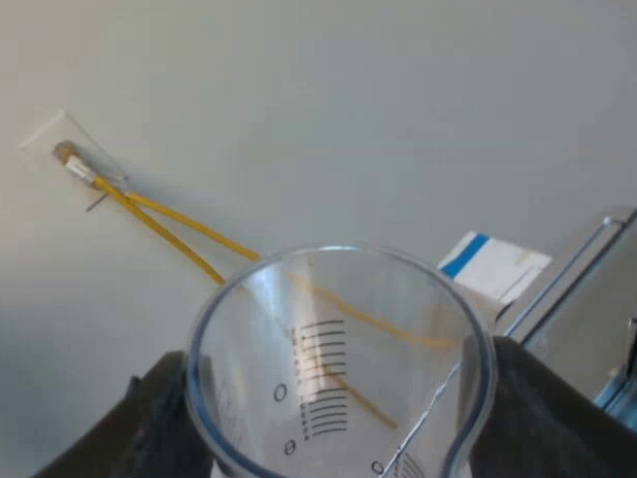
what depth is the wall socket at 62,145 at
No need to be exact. Depth: 33in.
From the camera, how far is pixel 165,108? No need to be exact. About 36in.
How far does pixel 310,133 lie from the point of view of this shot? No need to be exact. 40in, roughly.
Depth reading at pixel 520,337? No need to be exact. Close to 10in.
